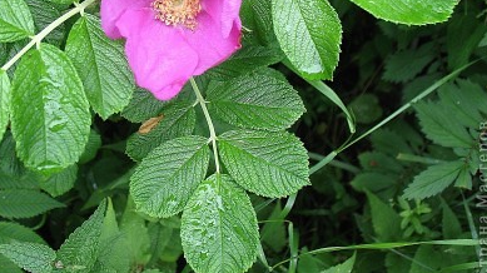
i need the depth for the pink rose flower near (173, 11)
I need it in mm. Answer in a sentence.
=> The z-distance from the camera to the pink rose flower near (173, 11) is 376 millimetres.
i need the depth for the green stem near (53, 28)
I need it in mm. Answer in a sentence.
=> The z-distance from the camera to the green stem near (53, 28) is 350 millimetres.
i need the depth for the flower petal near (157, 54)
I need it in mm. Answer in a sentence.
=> The z-distance from the camera to the flower petal near (157, 54) is 358 millimetres.
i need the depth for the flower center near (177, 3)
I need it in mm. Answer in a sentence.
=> The z-distance from the camera to the flower center near (177, 3) is 376 millimetres.
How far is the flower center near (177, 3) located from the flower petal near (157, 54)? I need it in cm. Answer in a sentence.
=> The Euclidean distance from the flower center near (177, 3) to the flower petal near (157, 54) measures 2.6 centimetres.
